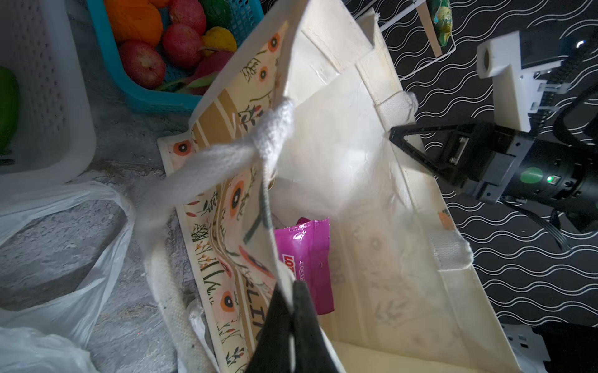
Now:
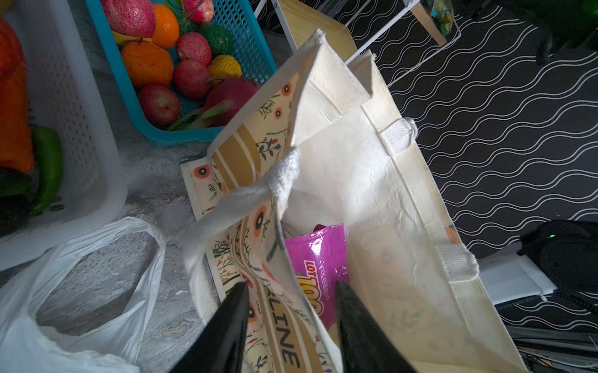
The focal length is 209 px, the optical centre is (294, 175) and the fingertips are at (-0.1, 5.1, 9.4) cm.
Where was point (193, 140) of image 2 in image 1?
[177, 105]
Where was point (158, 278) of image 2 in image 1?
[122, 255]
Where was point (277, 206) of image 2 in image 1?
[264, 171]
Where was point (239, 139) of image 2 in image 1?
[221, 107]
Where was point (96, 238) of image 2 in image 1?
[51, 200]
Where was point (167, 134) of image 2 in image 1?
[148, 93]
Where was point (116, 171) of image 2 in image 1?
[83, 122]
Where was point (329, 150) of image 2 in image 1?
[322, 125]
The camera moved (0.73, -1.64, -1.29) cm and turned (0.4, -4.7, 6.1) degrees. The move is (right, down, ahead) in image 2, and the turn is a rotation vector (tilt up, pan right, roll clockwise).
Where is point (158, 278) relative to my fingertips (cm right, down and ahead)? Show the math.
Same point in image 1: (122, 255)
Lens distortion: small, but non-square pixels can throw off triangulation
Depth by eye ~ 26.4 cm
Right of the camera ~ -17.1 cm
Down from the camera ~ 12.3 cm
Offset = (right, down, depth) - fingertips = (-17.1, 12.3, 26.4) - (-0.1, 5.1, 9.4) = (-17.0, 7.2, 17.0) cm
Is that point where the fingertips would close? no
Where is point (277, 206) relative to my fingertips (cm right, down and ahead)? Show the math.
Same point in image 1: (264, 171)
Lens distortion: small
With the camera's turn undone = (264, 171) rotated by (-0.4, 4.7, -6.1) degrees = (281, 175)
Shift in y = 175 - 206 = -31 px
Pixels from centre = 175 - 175 = 0 px
Depth = (focal length * move down - pixels from centre * move ahead) / shift = (209 * (-1.64) - 0 * (-1.29)) / (-31) = (-342.76 - 0) / (-31) = -342.76 / (-31) = 11.1 cm
Right of the camera = (x - centre x) * depth / focal length = (277 - 294) * 11.1 / 209 = -0.9 cm
Down from the camera = (y - centre y) * depth / focal length = (206 - 175) * 11.1 / 209 = 1.6 cm
Offset = (right, down, depth) - fingertips = (-0.9, 1.6, 11.1) - (-0.1, 5.1, 9.4) = (-0.8, -3.5, 1.7) cm
Is that point where the fingertips would close? no
